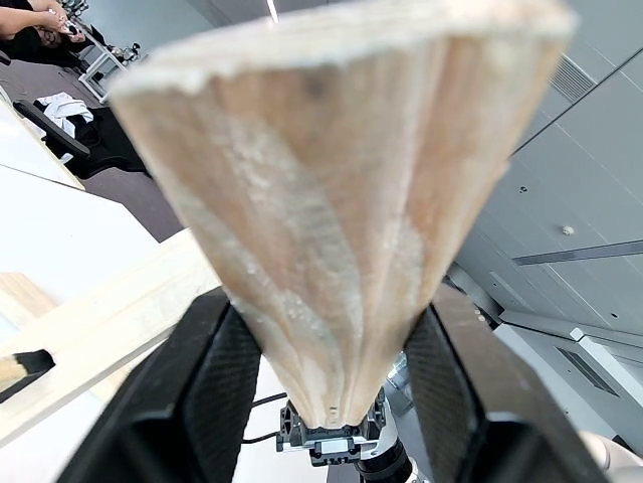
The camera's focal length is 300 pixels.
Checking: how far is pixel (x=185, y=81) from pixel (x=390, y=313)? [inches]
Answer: Around 2.2 in, point to point.
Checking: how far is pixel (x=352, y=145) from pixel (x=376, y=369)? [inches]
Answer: The distance is about 2.5 in.
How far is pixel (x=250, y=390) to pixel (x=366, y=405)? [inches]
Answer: The distance is about 1.9 in.
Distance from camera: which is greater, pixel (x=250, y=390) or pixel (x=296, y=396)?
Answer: The more distant is pixel (x=296, y=396).
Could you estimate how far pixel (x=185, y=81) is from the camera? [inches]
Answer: It's about 1.6 in away.
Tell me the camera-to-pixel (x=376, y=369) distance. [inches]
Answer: The depth is 3.4 in.
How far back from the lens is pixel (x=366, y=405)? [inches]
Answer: Roughly 4.3 in from the viewpoint.
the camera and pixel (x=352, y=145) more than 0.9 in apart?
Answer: yes
